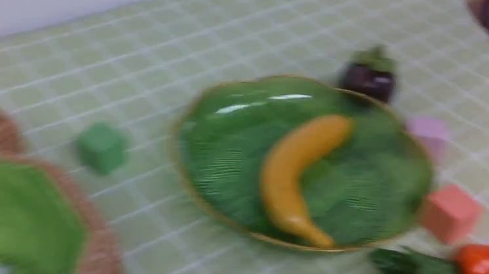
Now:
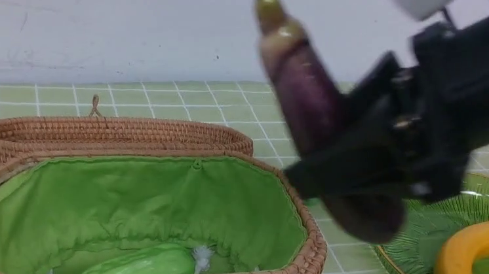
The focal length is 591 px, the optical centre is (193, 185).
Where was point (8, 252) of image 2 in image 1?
out of view
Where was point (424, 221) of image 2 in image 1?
[243, 143]
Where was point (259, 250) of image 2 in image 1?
[55, 254]
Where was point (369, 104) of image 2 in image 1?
moved
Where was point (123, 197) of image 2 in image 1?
out of view
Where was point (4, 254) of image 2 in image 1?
out of view
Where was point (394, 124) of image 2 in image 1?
moved
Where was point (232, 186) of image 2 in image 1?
out of view
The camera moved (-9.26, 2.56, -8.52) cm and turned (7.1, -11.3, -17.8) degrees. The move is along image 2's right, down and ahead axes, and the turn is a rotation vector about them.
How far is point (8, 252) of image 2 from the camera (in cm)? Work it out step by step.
Same point in image 1: out of view, so can't triangulate
Estimated depth: about 45.9 cm
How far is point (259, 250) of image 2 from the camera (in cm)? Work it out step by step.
Same point in image 1: (55, 254)
Lens distortion: small
Corrected for the turn = (55, 254) rotated by (-7.1, 11.3, 17.8) degrees = (145, 298)
Disparity in x = 145 - 259 = -114 px
Pixels from centre = 145 - 193 = -48 px
Depth = (focal length * move right - pixels from centre * move ahead) / disparity = (591 * (-9.26) - (-48) * (-8.52)) / (-114) = (-5472.66 - 408.96) / (-114) = -5881.62 / (-114) = 51.6 cm
